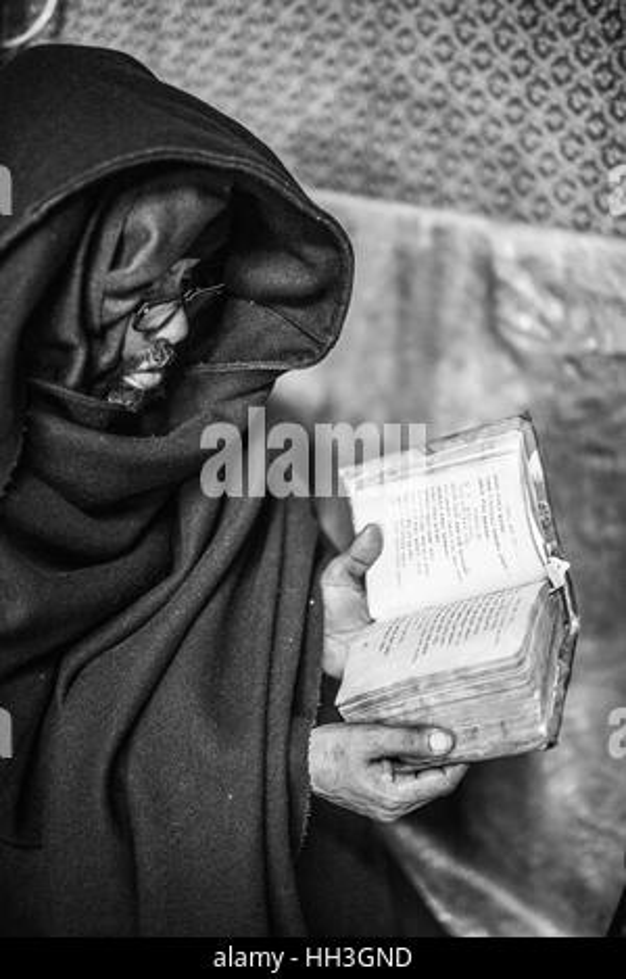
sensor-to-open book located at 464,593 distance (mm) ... 1124
